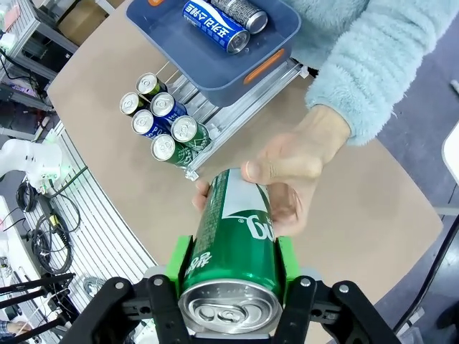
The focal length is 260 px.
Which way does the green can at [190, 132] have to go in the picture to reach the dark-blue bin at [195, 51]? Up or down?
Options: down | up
up
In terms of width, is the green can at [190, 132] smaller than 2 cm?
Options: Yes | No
No
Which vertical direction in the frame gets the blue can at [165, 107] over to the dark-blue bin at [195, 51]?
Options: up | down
up
